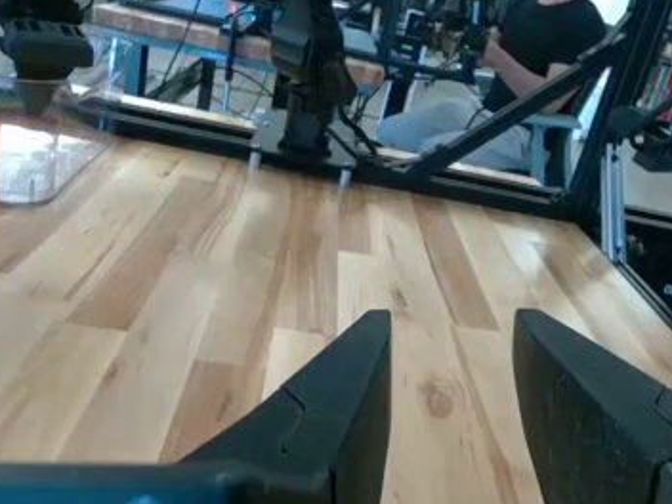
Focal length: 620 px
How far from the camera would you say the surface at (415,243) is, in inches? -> 24.5
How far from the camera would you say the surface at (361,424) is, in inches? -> 2.8
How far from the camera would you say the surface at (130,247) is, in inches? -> 19.8
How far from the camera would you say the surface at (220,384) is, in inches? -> 14.7
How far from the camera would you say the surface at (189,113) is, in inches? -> 31.5
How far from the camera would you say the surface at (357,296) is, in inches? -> 19.7
